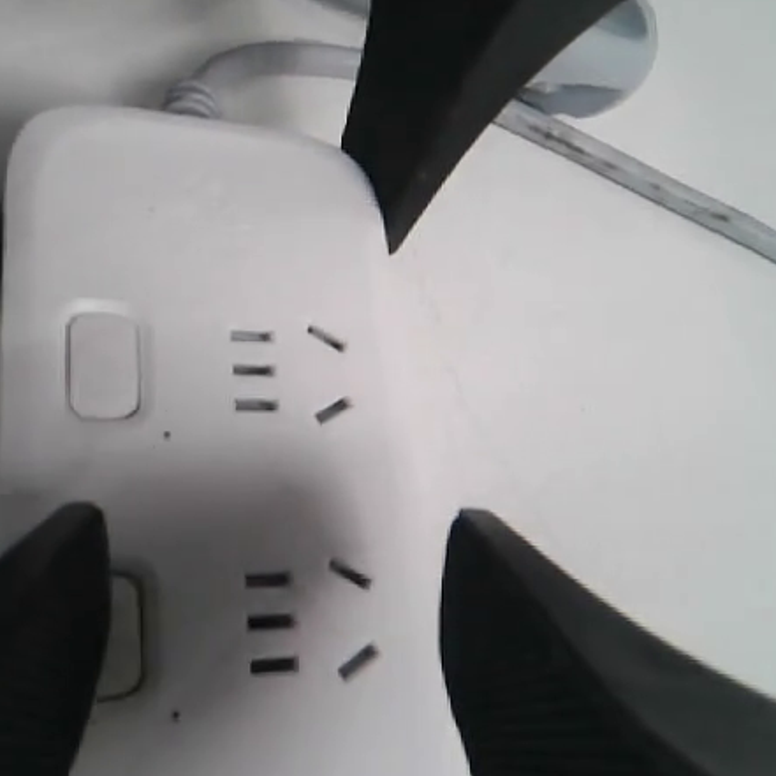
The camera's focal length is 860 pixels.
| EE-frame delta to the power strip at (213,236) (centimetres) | left: 1.0 / up: 4.2 / forward: 5.5 |
